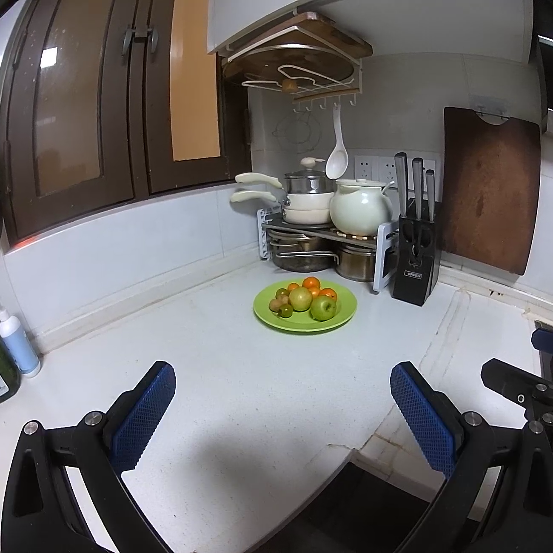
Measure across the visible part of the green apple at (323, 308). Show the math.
Real span ≈ 5.2 cm
Edges: (310, 307), (336, 309)
Span in the image = sqrt((336 - 310)^2 + (309 - 307)^2) = 26 px
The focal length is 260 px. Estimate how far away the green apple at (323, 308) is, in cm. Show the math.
Distance = focal length * real span / span in the image = 260 * 5.2 / 26 = 52.0 cm
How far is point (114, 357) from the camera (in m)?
0.428
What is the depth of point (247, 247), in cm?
82.0
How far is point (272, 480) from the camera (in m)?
0.237
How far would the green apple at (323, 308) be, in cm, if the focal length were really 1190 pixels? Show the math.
Distance = focal length * real span / span in the image = 1190 * 5.2 / 26 = 238.0 cm
